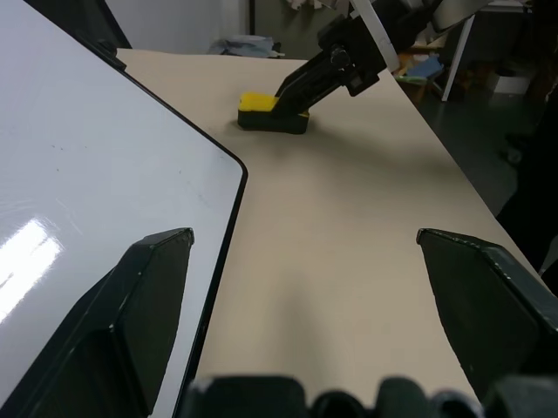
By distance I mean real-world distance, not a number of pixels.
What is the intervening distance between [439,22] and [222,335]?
0.285 meters

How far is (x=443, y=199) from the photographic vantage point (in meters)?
0.274

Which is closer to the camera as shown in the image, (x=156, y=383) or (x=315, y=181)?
(x=156, y=383)

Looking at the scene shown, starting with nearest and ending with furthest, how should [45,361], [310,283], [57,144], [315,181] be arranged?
[45,361]
[57,144]
[310,283]
[315,181]

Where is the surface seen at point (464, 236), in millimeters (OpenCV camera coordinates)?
(47, 7, 86)

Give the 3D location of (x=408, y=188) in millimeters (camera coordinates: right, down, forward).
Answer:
(107, -18, 283)

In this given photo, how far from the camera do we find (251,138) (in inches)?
13.37

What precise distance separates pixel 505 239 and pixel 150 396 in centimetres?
25.2

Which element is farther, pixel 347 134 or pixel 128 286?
pixel 347 134

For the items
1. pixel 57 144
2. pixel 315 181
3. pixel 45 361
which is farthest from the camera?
pixel 315 181

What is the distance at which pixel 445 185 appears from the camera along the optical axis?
29.2 cm

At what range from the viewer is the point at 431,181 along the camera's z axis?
29.5 centimetres

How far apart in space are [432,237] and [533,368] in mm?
42

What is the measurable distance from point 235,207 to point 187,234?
128 mm

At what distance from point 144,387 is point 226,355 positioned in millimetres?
94

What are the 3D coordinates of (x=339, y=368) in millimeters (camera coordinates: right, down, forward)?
(27, 71, 154)

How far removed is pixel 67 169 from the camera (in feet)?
0.445

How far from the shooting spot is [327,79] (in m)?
0.297

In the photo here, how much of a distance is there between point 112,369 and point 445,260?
0.260ft

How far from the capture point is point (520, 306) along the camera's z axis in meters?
0.063

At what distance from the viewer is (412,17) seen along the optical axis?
26.3cm

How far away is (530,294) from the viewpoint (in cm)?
6.3

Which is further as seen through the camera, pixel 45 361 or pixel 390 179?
pixel 390 179
